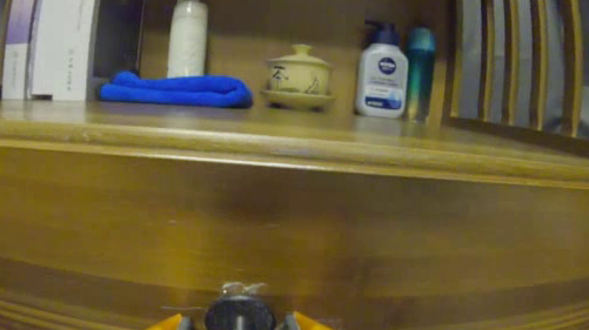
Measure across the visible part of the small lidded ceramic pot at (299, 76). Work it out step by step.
Physical size ≈ 6.8 cm
Opposite edges: (268, 75), (330, 79)
Size in the image = √((330 − 268)² + (79 − 75)²) = 62 px
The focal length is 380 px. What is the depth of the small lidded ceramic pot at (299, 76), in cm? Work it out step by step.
Depth = focal length × physical size ÷ size in the image = 380 × 6.8 ÷ 62 = 41.7 cm
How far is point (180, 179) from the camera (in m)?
0.132
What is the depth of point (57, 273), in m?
0.143
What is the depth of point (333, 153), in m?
0.136
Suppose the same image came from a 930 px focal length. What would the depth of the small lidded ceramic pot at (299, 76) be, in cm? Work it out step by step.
Depth = focal length × physical size ÷ size in the image = 930 × 6.8 ÷ 62 = 102.0 cm
